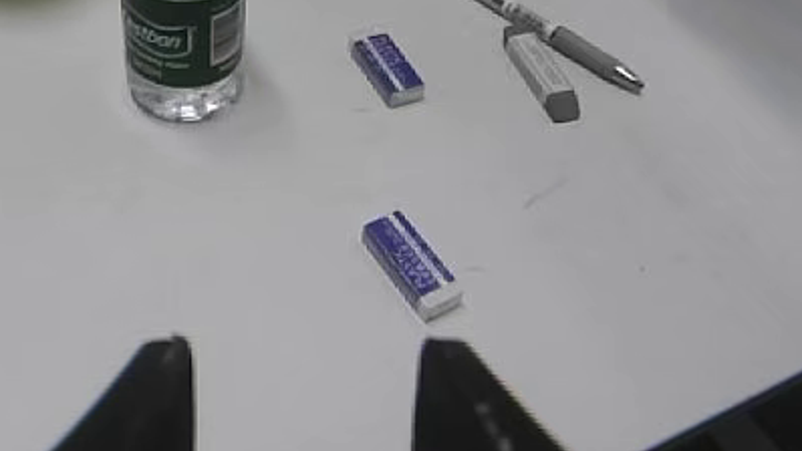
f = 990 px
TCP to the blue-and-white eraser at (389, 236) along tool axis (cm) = 28.9
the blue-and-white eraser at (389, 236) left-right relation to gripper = right
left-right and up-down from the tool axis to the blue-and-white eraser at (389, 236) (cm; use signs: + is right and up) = (4.4, -12.0)
